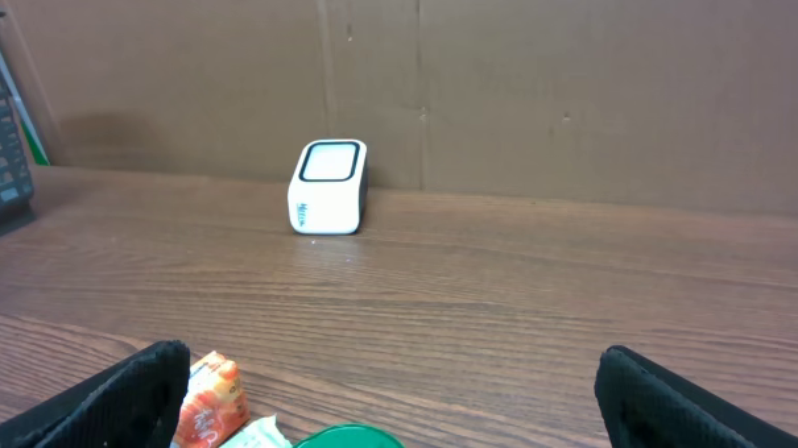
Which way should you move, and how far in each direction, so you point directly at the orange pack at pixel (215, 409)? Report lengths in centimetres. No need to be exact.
left 11 and down 16

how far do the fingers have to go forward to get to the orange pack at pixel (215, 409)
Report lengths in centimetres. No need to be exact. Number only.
12

